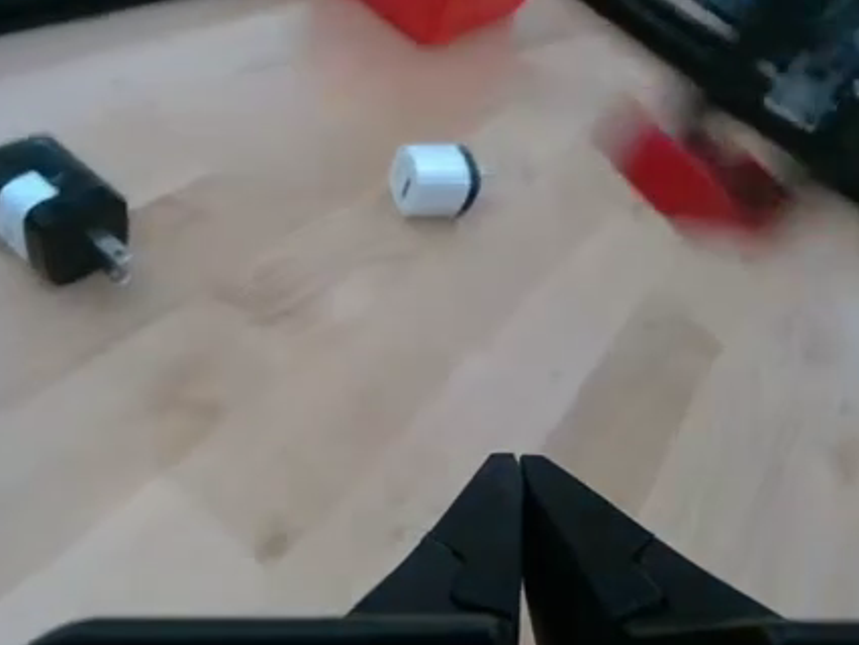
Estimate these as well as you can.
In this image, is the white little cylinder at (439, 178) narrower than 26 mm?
No.

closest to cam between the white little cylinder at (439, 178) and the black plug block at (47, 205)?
black plug block

